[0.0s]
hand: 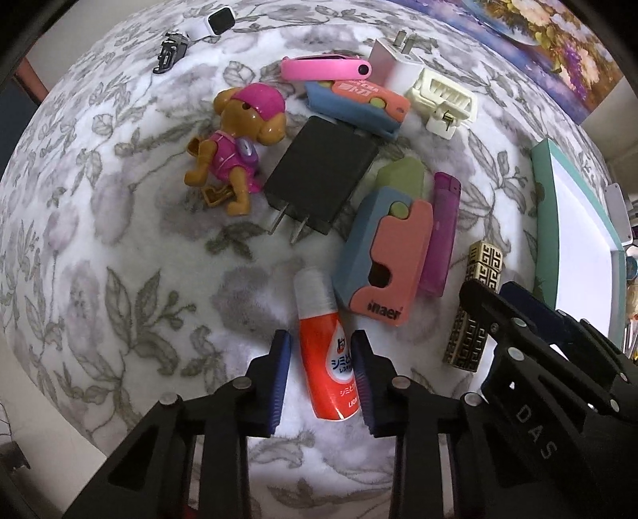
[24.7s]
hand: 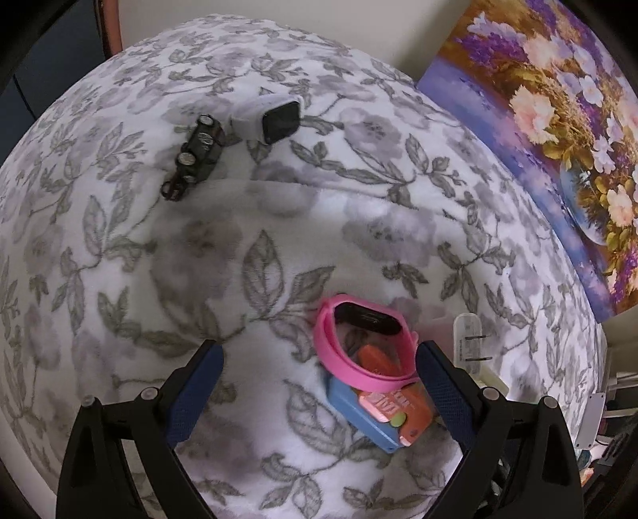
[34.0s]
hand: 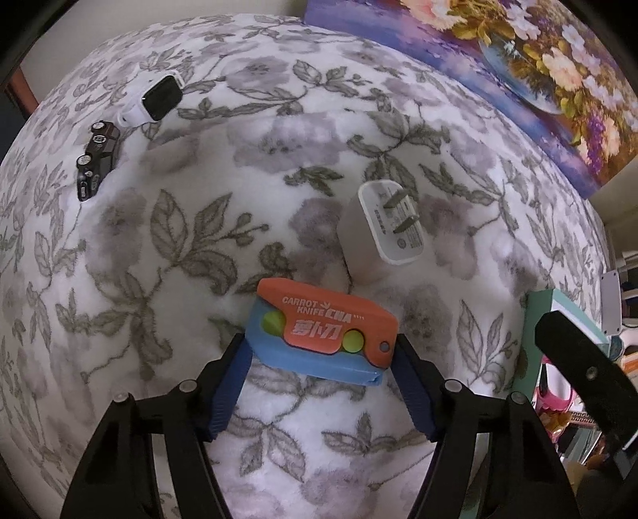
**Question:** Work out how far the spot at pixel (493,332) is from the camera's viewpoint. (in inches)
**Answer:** 5.8

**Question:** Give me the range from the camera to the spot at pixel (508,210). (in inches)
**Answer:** 6.9

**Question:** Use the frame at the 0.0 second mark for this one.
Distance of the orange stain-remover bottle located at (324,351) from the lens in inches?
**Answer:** 4.1

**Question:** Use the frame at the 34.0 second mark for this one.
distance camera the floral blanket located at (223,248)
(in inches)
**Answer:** 5.1

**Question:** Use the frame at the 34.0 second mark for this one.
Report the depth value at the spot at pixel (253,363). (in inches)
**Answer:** 4.8

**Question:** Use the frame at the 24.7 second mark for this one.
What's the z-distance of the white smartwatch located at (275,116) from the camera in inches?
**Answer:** 5.9

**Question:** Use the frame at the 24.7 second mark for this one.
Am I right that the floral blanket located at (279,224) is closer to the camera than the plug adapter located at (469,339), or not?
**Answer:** Nope

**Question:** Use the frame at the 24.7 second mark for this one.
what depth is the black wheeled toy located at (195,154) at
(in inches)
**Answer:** 4.8

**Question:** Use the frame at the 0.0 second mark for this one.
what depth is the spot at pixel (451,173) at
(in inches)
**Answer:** 5.7

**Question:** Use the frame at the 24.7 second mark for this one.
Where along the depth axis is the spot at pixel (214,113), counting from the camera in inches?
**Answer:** 6.7

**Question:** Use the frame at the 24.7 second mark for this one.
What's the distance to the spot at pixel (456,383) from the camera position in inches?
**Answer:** 2.9

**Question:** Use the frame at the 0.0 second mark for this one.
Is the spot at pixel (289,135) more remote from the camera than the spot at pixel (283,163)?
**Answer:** Yep

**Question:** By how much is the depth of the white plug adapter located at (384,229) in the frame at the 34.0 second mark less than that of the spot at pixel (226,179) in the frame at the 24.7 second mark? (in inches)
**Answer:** 1.7

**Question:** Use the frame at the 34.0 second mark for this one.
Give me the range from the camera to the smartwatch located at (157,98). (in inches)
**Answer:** 4.9

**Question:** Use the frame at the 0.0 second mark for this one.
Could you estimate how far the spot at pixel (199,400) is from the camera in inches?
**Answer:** 2.7

